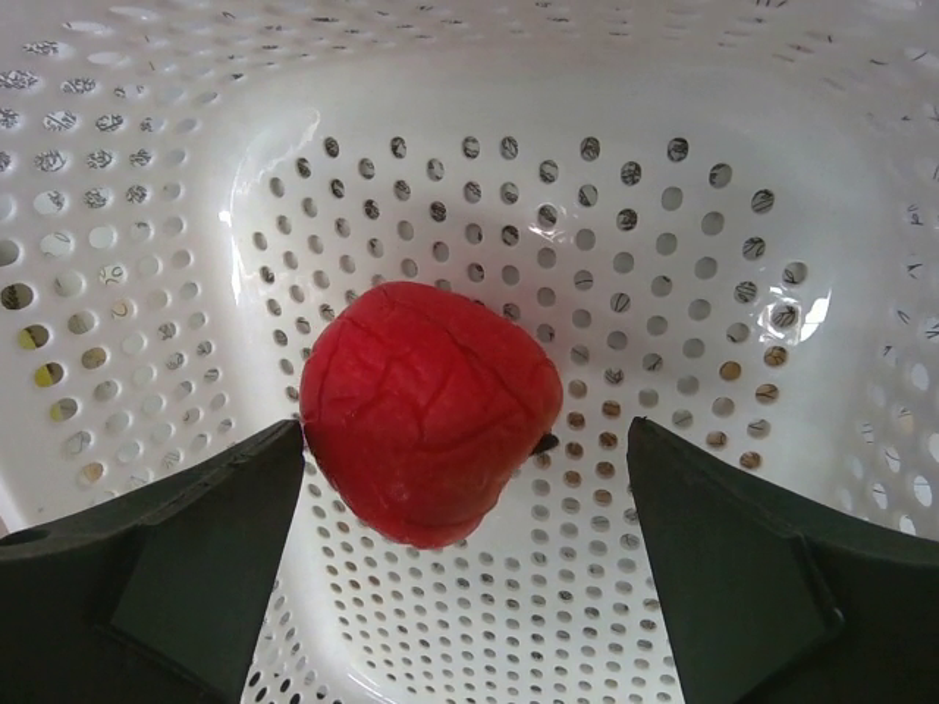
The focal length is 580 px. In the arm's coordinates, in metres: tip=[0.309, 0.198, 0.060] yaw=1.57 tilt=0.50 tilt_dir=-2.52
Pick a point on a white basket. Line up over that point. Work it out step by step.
White basket: pixel (722, 275)
Where the gripper would land: (464, 432)
Offset right in the picture: about 0.058 m
Offset up in the picture: about 0.036 m
Picture right, in the arm's axes = (cos(yaw), sin(yaw)) = (cos(1.57), sin(1.57)) = (0.001, 1.000)
Picture up, in the arm's axes = (-sin(yaw), cos(yaw)) = (-1.000, 0.001)
Move = offset right * picture right + offset up * picture up = 0.058 * (0.001, 1.000) + 0.036 * (-1.000, 0.001) = (-0.036, 0.058) m
Target = tip + move = (0.309, 0.198) + (-0.036, 0.058) = (0.273, 0.256) m
Length of the move = sqrt((-0.036)^2 + 0.058^2) = 0.068 m
Lined up to begin with (within 0.02 m)? 0.068 >= 0.02, so no
